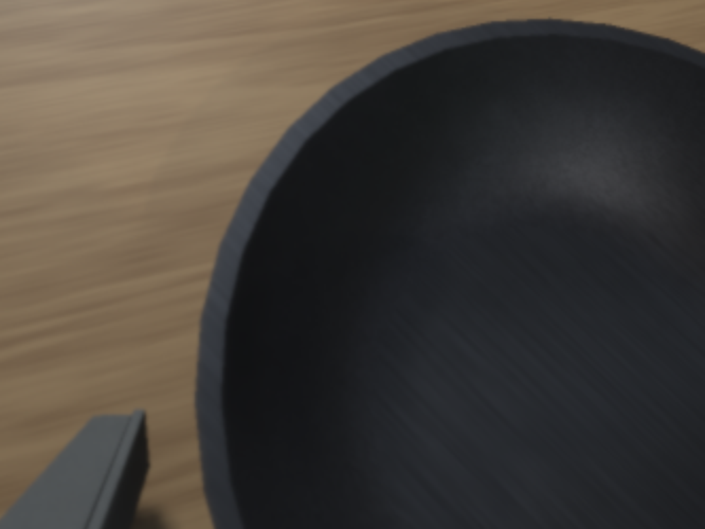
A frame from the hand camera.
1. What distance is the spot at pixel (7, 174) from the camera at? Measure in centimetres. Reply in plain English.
Its depth is about 11.9 cm.
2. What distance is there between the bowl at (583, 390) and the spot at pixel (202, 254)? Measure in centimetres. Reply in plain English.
It comes to 6.3 cm.
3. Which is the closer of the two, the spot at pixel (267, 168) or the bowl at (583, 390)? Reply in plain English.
Pretty sure it's the spot at pixel (267, 168).
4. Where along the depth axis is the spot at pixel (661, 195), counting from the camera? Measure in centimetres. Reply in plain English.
Its depth is about 13.0 cm.
